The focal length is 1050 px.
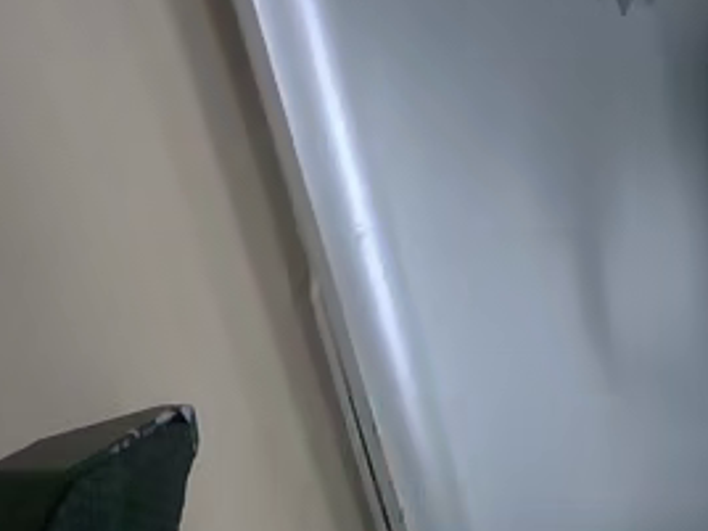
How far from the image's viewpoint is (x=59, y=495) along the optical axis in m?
0.073

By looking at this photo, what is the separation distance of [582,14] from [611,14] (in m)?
0.012

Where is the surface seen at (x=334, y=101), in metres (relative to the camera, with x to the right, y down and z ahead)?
(-0.002, -0.021, 0.140)

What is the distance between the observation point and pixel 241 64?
0.436 ft

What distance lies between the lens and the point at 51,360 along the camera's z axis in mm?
113

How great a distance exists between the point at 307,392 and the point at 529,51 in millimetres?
72

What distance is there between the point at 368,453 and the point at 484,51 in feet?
0.213

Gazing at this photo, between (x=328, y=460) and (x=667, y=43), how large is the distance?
0.425 ft

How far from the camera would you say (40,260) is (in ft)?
0.373

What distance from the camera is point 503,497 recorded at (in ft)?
0.546

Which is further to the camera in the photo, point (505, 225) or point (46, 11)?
point (505, 225)

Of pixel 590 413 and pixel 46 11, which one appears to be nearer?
pixel 46 11

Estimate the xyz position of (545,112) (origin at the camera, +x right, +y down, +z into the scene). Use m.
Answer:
(0.033, -0.026, 0.178)

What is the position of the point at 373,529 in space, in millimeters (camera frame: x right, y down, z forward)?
(3, 39, 151)

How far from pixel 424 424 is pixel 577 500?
4.8cm

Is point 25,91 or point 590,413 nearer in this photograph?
point 25,91

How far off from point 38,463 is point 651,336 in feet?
0.520

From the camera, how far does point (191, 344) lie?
12.7 cm

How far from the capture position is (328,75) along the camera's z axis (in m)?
0.139

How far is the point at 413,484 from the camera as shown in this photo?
0.152 metres

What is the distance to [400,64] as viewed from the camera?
0.149 metres
